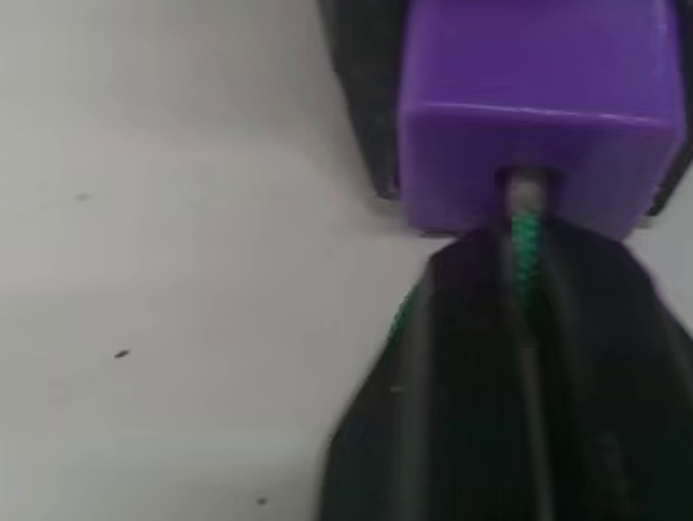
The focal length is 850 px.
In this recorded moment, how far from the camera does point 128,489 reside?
9.4 centimetres

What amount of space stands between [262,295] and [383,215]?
0.057 ft

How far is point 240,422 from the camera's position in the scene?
0.096m

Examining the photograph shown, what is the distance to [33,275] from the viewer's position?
0.106 metres

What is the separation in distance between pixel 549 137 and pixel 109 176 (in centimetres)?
5.8

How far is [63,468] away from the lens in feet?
0.314

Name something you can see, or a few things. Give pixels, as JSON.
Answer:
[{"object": "lace", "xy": [523, 234]}]

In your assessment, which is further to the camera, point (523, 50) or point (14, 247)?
point (14, 247)

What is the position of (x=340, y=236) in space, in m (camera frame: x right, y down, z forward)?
(-0.001, -0.003, 0.105)

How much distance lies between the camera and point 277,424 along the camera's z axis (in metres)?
0.095

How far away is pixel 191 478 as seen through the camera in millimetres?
94

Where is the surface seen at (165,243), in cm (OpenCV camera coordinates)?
(-2.2, -0.2, 10.6)

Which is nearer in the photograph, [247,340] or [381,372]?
[381,372]

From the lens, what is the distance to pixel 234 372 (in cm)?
9.8

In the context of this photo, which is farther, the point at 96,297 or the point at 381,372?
the point at 96,297

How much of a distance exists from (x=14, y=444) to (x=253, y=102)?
5.0 cm

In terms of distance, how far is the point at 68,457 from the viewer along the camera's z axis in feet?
0.315
